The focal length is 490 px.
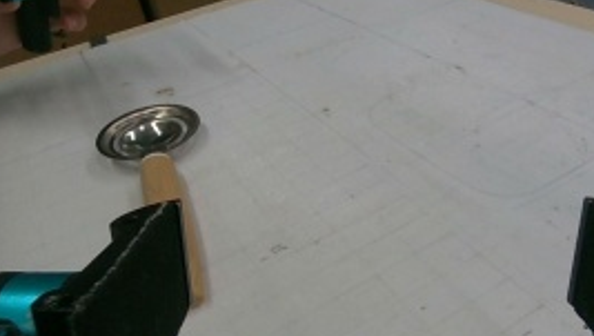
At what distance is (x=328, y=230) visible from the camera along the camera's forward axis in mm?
262

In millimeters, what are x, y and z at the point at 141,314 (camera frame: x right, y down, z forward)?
(-26, 24, 80)

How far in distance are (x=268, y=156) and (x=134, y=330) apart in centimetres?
25.5

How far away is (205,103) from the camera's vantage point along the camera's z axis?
0.41m

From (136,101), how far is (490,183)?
305 mm

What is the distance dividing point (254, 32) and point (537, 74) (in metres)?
0.29

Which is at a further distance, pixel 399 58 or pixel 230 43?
pixel 230 43

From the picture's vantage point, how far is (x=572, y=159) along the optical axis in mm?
278

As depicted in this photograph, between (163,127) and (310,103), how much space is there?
112 mm

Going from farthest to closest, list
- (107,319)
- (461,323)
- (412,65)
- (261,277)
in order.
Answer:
(412,65)
(261,277)
(461,323)
(107,319)

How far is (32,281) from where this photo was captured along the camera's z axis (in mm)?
77

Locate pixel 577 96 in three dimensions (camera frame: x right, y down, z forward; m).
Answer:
(0.197, -0.050, 0.331)

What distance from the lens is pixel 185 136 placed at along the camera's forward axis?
35.4cm

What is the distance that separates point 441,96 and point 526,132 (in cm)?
7.3

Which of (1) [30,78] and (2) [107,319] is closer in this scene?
(2) [107,319]

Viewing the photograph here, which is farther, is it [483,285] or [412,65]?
[412,65]

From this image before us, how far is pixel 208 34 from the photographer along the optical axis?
54.0cm

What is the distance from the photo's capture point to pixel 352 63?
429 millimetres

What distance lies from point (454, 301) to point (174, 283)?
15.5 cm

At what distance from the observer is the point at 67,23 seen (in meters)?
0.41

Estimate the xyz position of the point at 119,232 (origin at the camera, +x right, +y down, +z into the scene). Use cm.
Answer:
(-3.1, 1.2, 8.7)

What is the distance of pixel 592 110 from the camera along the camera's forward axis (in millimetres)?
315

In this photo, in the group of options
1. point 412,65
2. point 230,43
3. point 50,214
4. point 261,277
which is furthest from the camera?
point 230,43
